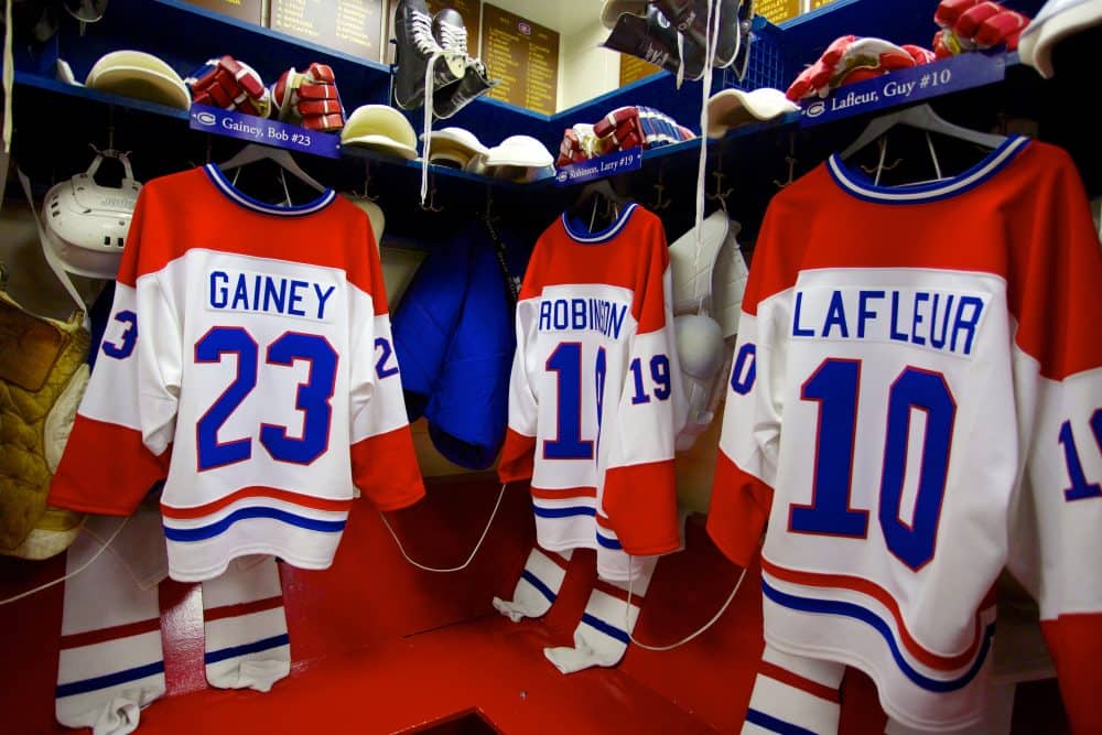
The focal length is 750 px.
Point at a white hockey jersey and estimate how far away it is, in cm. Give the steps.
Pixel: (241, 380)
Edges: (215, 575), (251, 198)
Apparent size = sqrt((251 - 215)^2 + (575 - 198)^2) = 379 px
Actual size: about 82.6 cm
Depth = focal length * actual size / apparent size = 750 * 82.6 / 379 = 163.5 cm
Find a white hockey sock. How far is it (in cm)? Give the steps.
Pixel: (246, 627)
Edges: (245, 559), (247, 687)
Apparent size = sqrt((247 - 245)^2 + (687 - 559)^2) = 128 px
Actual size: about 31.5 cm
Depth = focal length * actual size / apparent size = 750 * 31.5 / 128 = 184.6 cm
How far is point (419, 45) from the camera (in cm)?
182.3
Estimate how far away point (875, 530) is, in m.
1.305
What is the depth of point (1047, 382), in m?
1.152
